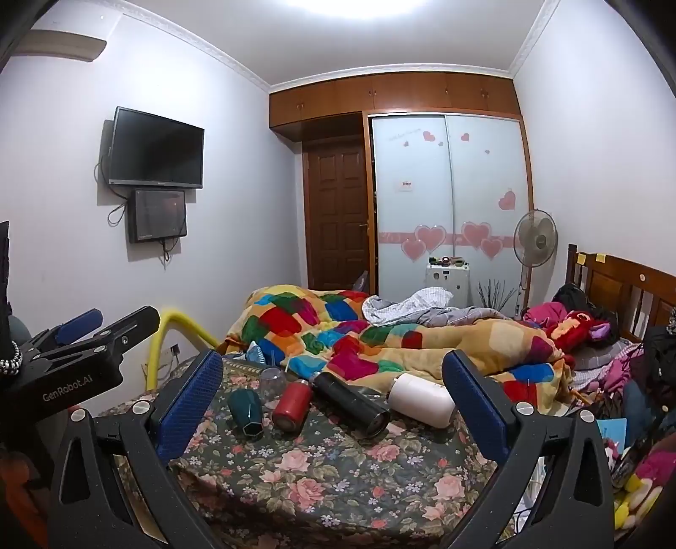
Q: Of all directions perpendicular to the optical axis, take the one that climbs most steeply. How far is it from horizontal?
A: ~77°.
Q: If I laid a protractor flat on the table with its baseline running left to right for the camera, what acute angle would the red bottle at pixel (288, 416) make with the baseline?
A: ~77°.
